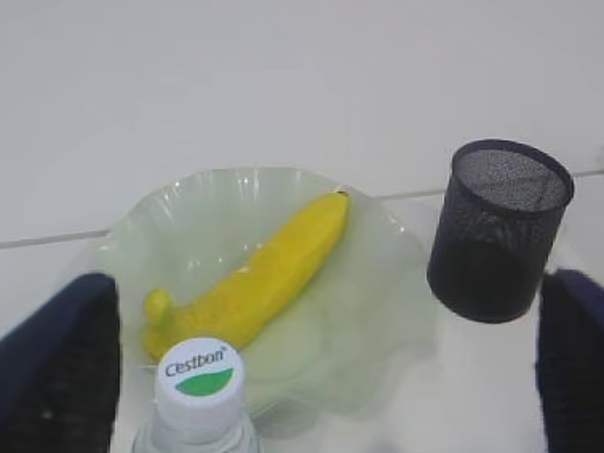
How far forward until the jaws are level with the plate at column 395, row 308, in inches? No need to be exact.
14 in.

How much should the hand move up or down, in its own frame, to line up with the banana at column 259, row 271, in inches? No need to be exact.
Down 8 in.

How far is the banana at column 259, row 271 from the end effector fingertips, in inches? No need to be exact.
16 in.

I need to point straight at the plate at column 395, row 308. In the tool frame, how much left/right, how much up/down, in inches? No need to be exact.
Right 2 in and down 9 in.

